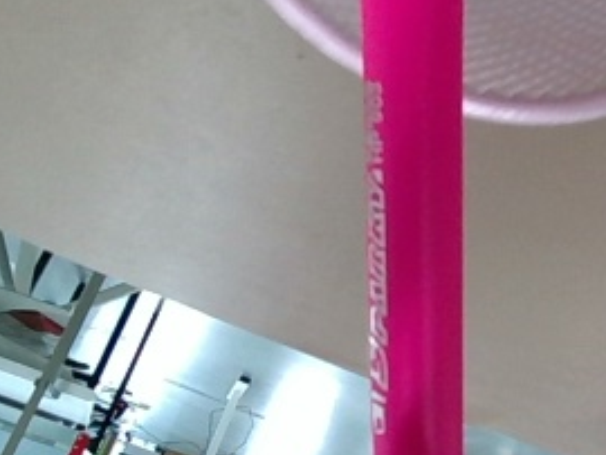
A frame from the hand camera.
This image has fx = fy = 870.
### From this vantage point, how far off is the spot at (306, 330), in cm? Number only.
76.7

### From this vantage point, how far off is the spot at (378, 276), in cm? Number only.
12.8

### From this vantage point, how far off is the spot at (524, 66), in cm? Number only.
18.4

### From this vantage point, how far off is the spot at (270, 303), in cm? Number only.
72.9

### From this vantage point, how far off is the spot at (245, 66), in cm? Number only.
39.5

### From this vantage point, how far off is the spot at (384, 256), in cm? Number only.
12.6

